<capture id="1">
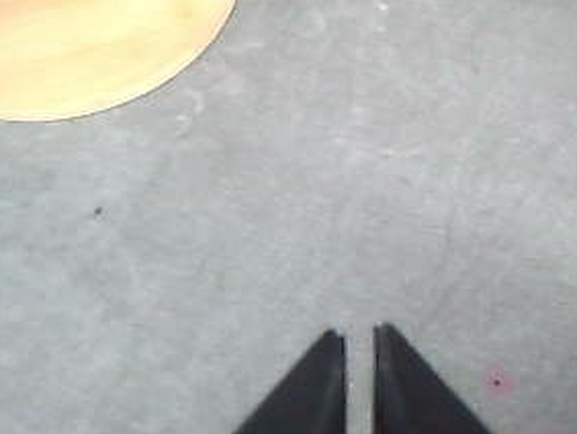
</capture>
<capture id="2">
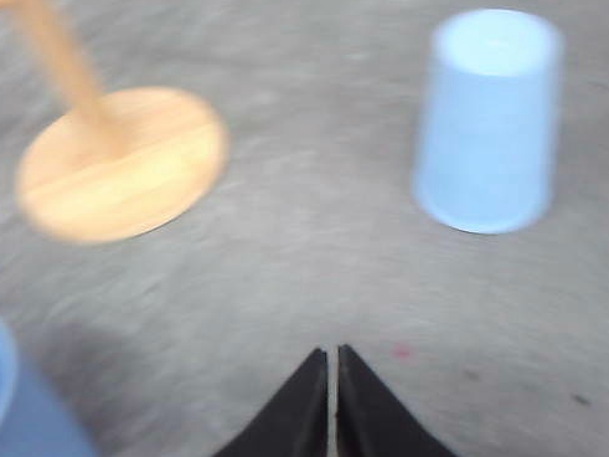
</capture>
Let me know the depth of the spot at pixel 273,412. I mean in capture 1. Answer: Around 0.102 m.
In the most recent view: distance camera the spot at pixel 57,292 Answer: That's 0.365 m.
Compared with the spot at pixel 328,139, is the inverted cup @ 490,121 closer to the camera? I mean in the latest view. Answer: yes
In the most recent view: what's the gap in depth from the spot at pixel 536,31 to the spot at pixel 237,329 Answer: by 0.045 m
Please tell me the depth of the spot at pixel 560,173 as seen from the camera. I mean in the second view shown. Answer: The spot at pixel 560,173 sits about 0.365 m away.
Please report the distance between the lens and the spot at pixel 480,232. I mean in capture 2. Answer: 0.343 m from the camera.
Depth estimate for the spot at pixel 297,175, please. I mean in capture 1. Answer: I'd estimate 0.354 m.
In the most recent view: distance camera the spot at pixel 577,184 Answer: 0.357 m.
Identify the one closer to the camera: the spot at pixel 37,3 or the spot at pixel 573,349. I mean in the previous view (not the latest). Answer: I'd say the spot at pixel 573,349.
